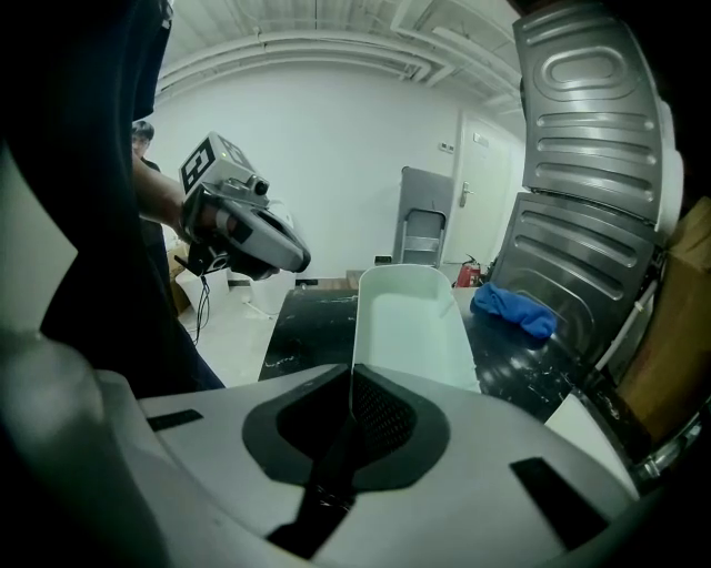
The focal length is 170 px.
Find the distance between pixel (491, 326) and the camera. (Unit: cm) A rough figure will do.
Estimated at 22cm.
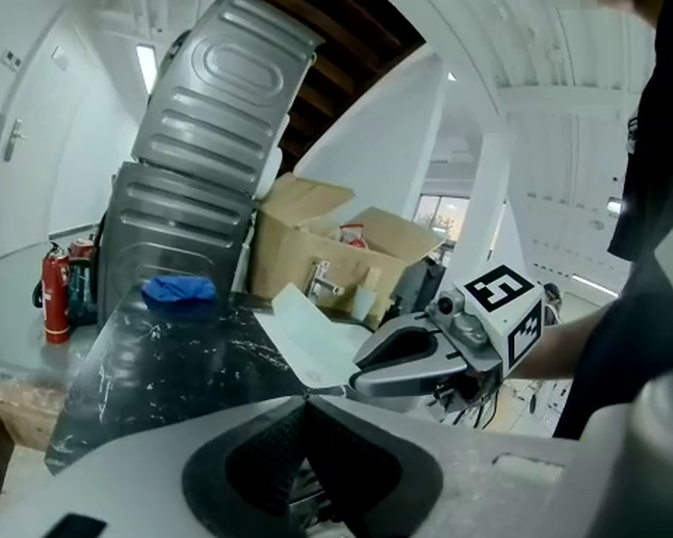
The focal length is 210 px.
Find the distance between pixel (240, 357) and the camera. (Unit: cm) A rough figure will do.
Estimated at 29cm.
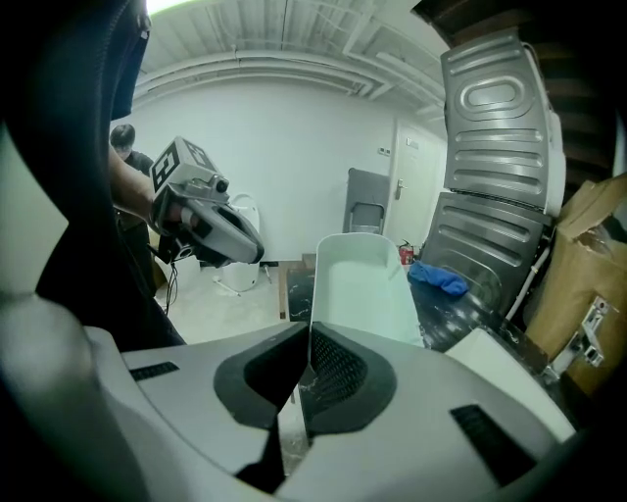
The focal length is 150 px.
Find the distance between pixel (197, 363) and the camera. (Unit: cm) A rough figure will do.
Estimated at 4cm.
